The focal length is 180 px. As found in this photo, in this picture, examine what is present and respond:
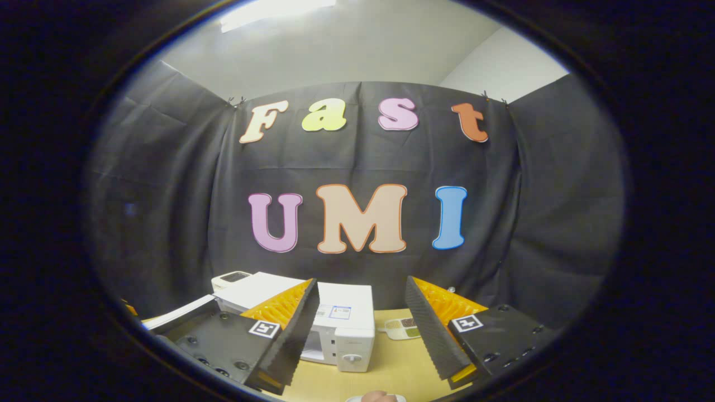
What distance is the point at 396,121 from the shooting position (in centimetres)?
74.0

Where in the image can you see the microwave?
[349,329]

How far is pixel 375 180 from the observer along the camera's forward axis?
72.7 cm

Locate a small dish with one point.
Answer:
(402, 329)

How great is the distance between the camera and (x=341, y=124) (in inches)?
29.80

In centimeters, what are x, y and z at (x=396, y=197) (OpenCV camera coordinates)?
(15.5, -3.0, 71.5)

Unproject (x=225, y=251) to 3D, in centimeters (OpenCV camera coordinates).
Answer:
(-70.4, 28.4, 72.1)

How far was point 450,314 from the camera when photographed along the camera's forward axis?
0.077 metres

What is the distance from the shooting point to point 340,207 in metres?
0.724

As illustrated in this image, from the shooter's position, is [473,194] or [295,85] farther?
[295,85]

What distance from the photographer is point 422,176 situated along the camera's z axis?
0.719 metres

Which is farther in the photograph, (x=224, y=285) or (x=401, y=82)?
(x=401, y=82)

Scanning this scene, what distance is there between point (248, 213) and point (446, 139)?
102.3cm

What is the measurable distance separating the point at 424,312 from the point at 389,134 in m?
0.790

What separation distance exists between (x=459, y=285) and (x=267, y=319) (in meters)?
0.913

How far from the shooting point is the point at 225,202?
2.411 feet

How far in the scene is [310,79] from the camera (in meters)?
1.555

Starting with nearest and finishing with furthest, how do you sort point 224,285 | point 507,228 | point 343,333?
point 343,333 → point 224,285 → point 507,228

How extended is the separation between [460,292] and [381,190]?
2.336 feet
